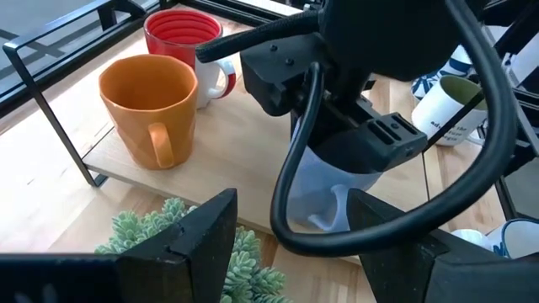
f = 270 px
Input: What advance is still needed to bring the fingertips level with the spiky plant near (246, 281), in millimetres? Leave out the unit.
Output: 45
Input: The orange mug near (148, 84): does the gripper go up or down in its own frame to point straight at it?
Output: up
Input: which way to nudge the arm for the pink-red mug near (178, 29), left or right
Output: left
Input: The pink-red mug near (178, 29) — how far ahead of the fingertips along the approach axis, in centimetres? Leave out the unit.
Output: 27.4
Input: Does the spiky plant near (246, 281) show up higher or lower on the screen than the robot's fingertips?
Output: lower
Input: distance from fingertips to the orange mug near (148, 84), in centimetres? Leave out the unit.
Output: 24.4
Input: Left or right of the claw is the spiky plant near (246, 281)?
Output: left
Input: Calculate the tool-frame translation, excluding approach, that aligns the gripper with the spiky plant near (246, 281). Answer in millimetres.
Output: left by 27, down by 86
